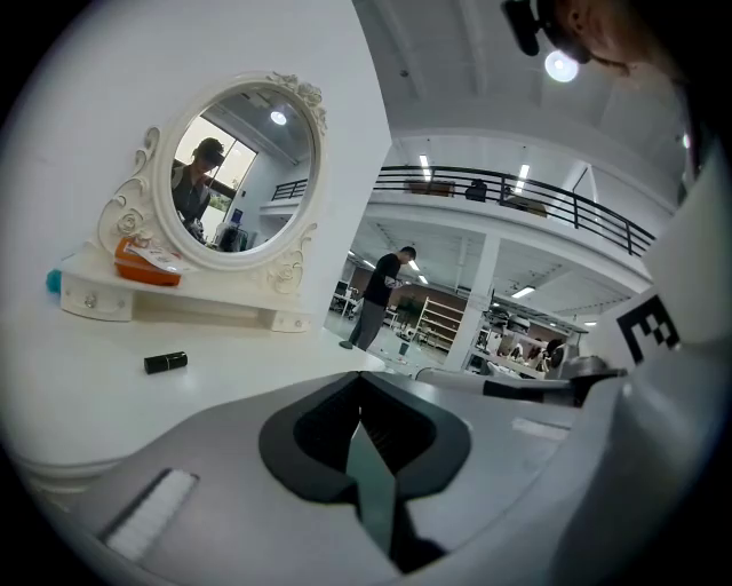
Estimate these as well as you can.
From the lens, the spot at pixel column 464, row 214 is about 2.19 m away.
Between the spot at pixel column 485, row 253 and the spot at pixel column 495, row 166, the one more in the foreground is the spot at pixel column 485, row 253.
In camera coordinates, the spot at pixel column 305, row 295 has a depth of 0.74 m.
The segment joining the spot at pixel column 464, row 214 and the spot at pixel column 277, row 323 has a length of 2.73 m.
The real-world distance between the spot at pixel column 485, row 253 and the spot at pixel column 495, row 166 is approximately 3.37 m.
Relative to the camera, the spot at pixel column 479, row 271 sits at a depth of 2.06 m.
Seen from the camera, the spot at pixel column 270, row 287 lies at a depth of 0.58 m.
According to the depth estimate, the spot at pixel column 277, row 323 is 0.52 m from the camera.
